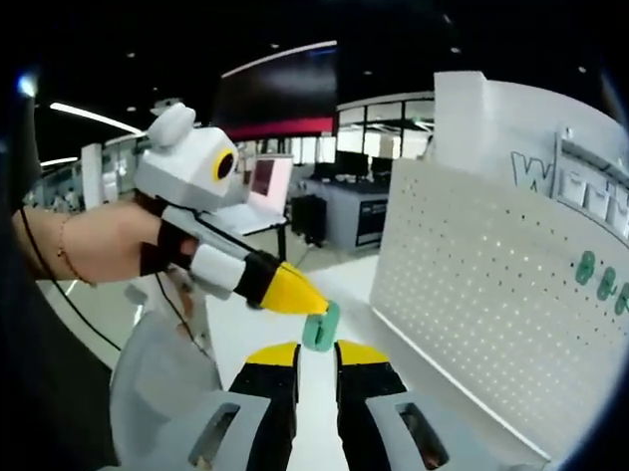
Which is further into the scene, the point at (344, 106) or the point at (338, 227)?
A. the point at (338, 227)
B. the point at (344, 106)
B.
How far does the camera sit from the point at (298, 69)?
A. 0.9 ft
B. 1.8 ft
B.
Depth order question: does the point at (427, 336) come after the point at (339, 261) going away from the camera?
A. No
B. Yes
A.
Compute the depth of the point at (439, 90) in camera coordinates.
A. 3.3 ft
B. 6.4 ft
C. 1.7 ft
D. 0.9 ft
B.
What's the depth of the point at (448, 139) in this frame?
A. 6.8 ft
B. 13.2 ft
A.
